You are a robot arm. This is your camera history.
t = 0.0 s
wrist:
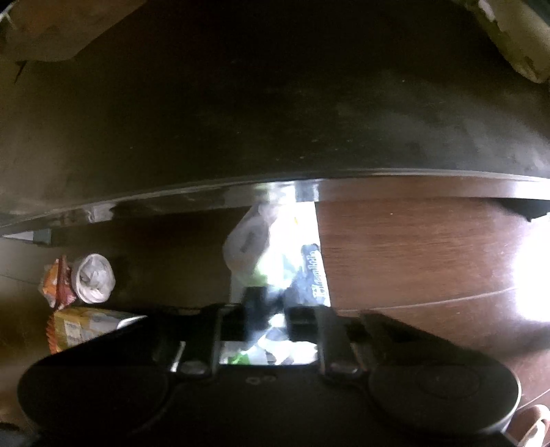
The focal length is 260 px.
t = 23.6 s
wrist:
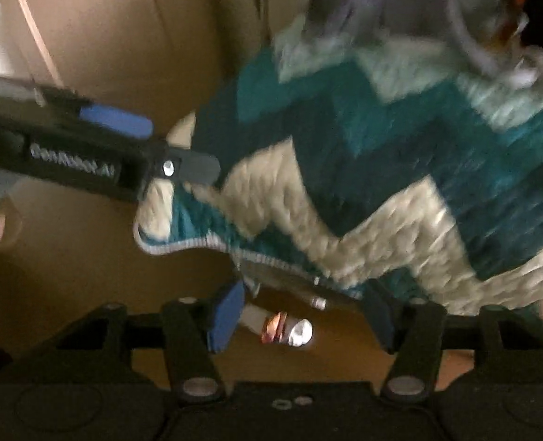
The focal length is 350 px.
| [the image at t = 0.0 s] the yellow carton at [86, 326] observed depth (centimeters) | 16 |
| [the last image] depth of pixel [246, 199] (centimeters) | 36 |
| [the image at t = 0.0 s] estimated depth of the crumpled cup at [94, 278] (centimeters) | 19 |
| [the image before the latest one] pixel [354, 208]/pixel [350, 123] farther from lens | pixel [354, 208] |
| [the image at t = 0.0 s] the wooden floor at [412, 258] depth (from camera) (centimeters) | 16 |
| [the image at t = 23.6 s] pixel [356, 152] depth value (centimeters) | 33 |
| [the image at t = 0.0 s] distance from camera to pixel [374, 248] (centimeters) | 17 |
